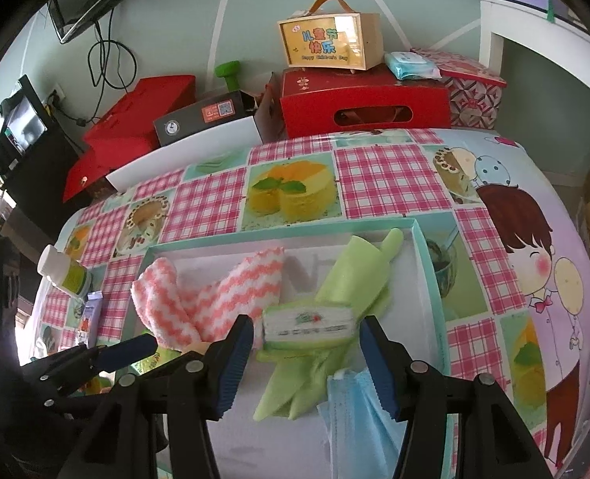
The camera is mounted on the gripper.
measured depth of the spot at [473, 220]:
20.9 centimeters
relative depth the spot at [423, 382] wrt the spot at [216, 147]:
-34.9 centimeters
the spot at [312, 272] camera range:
21.6 centimeters
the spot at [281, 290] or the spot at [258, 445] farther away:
the spot at [281, 290]
